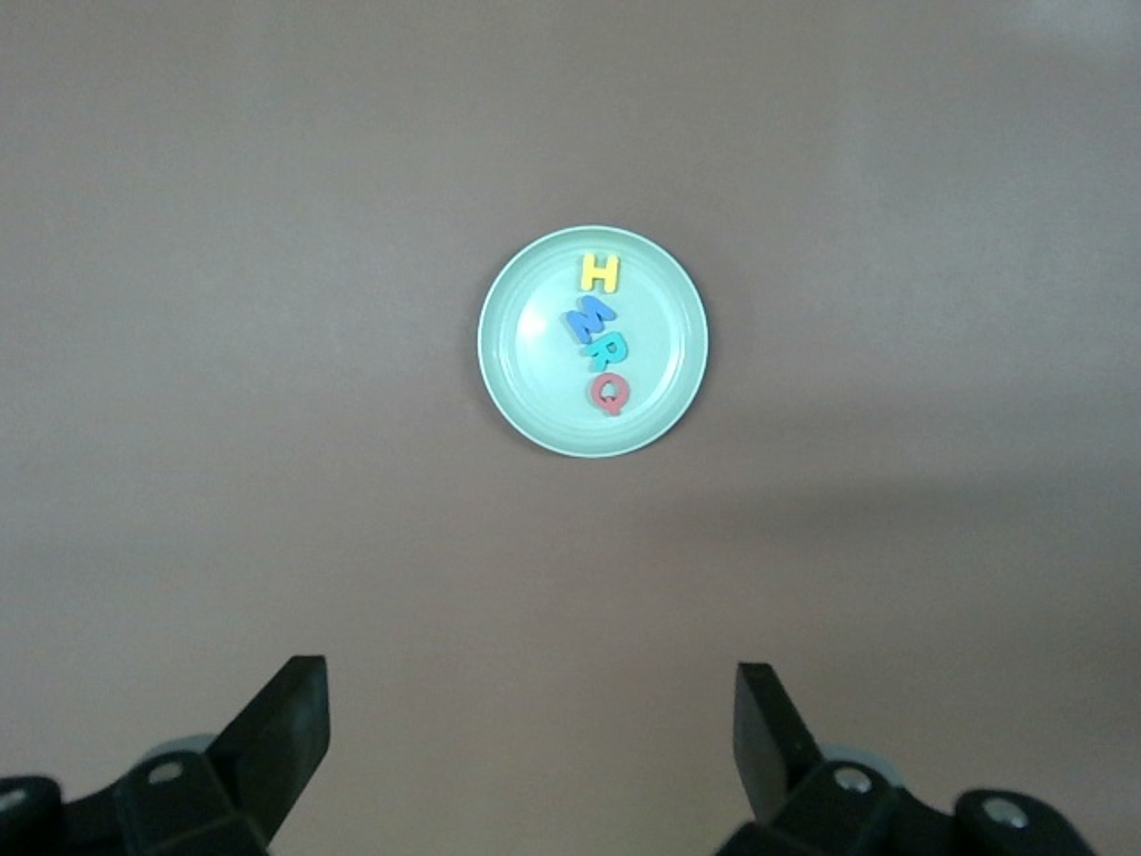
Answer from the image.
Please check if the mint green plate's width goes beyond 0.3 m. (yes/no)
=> no
